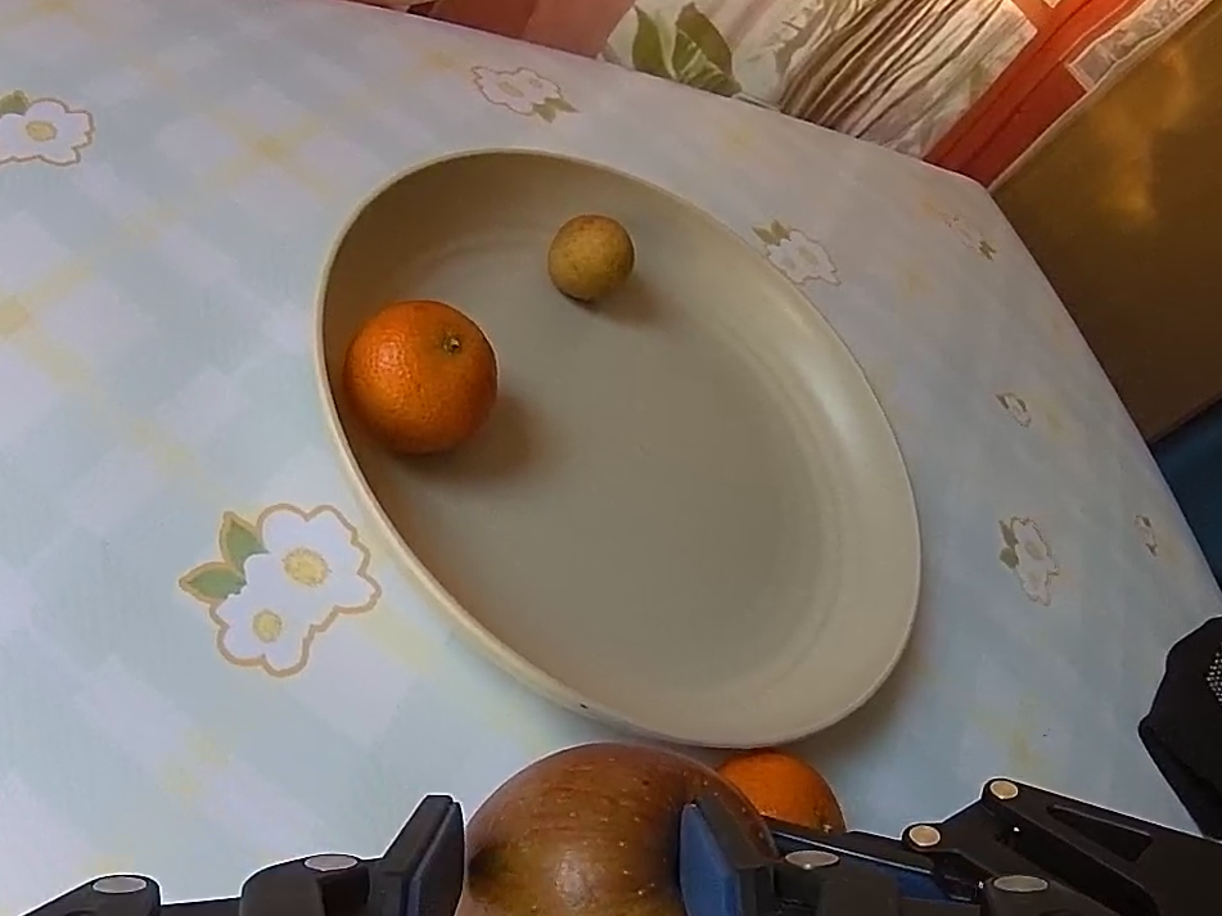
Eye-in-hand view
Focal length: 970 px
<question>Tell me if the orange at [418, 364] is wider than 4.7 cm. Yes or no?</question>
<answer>No</answer>
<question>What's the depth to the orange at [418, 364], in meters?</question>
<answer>The orange at [418, 364] sits 0.216 m from the camera.</answer>
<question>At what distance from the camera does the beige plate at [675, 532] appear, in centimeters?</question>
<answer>Looking through the camera, the beige plate at [675, 532] is about 27.4 cm away.</answer>
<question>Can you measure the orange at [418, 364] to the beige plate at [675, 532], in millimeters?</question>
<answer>In the real scene, the orange at [418, 364] and the beige plate at [675, 532] are separated by 94 mm, point to point.</answer>
